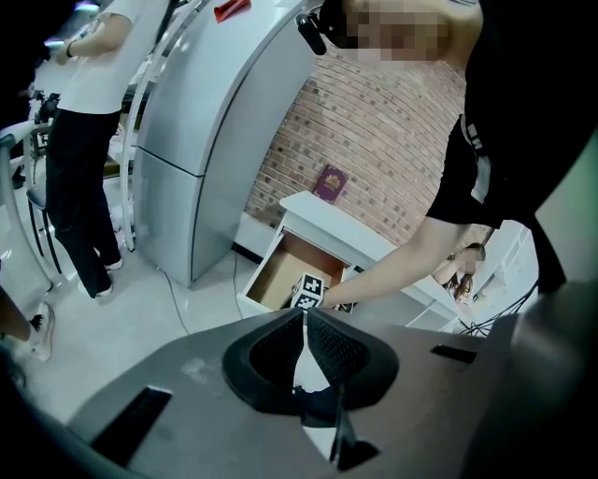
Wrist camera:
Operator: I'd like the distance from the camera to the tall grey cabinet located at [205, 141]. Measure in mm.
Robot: 359 mm
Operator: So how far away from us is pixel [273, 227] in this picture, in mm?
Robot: 1104 mm
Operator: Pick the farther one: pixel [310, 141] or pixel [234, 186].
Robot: pixel [310, 141]
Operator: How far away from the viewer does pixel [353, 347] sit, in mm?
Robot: 55 mm
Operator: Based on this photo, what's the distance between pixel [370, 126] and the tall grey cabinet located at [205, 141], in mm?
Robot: 942 mm
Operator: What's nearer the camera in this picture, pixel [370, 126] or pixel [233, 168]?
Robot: pixel [233, 168]
